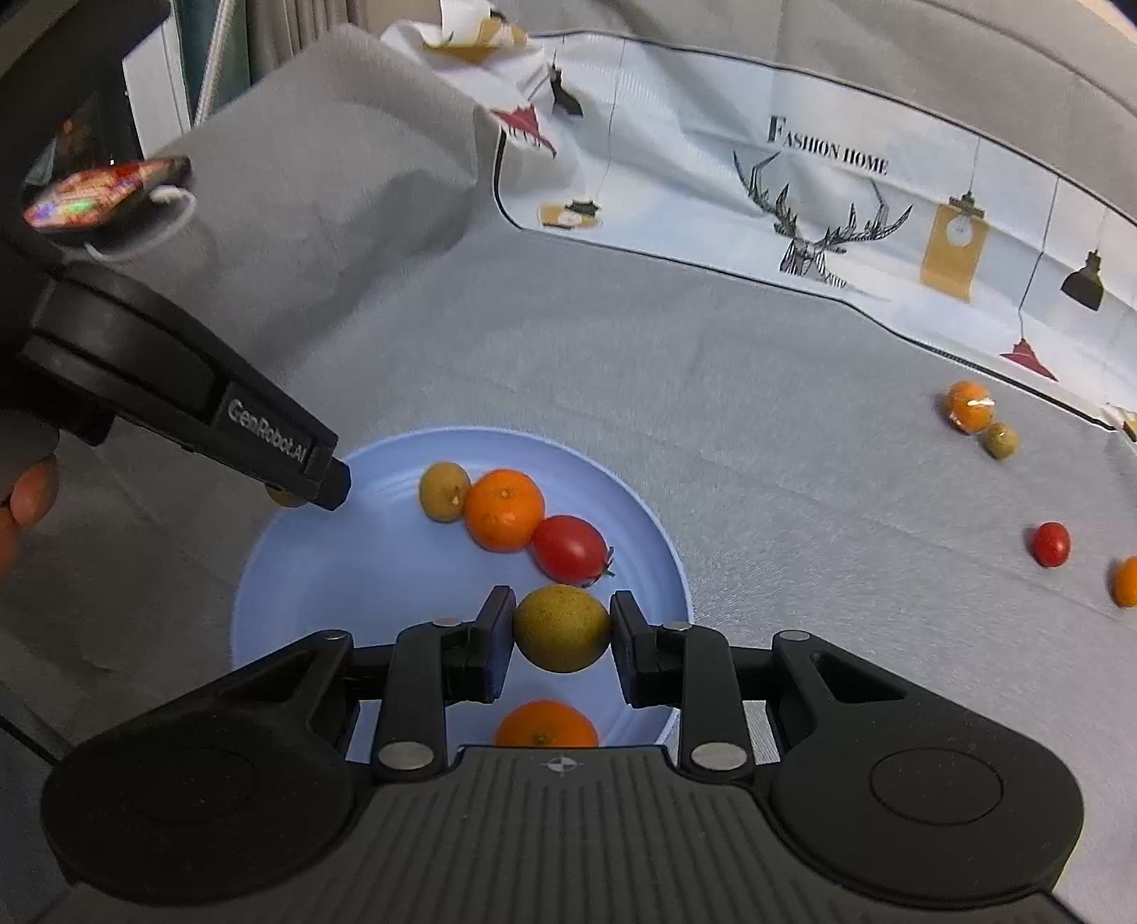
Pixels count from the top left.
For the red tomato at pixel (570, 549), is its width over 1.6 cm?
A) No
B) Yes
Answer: B
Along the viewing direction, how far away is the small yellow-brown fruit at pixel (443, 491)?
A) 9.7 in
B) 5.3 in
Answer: A
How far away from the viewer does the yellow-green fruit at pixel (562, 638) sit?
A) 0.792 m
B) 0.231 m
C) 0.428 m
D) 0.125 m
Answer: D
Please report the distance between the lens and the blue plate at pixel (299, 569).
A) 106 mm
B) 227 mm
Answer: B
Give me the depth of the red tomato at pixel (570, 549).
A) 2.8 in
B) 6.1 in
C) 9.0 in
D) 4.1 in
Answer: C
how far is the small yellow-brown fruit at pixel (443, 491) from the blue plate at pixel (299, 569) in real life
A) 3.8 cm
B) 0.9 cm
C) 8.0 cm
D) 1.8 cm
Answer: C
